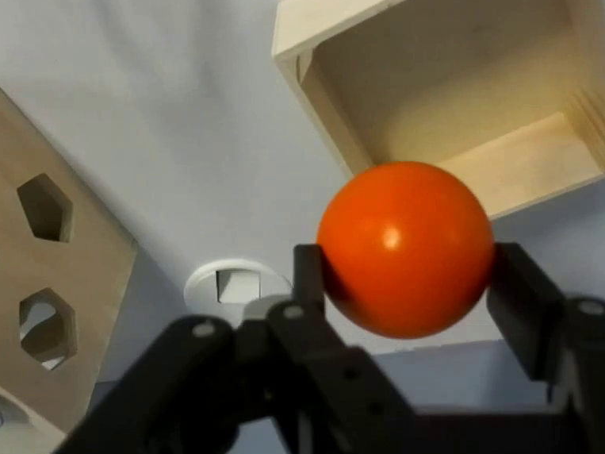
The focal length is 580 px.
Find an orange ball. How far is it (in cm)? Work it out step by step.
Location: (403, 237)
Endpoints: (343, 187), (468, 312)
Size in pixels = √((468 - 343)² + (312 - 187)²) = 177 px
Real size ≈ 4.8 cm
Depth = focal length · real size / size in pixels = 580 · 4.8 / 177 = 15.7 cm
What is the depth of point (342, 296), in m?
0.161
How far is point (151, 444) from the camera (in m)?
0.088
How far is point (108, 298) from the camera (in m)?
0.344
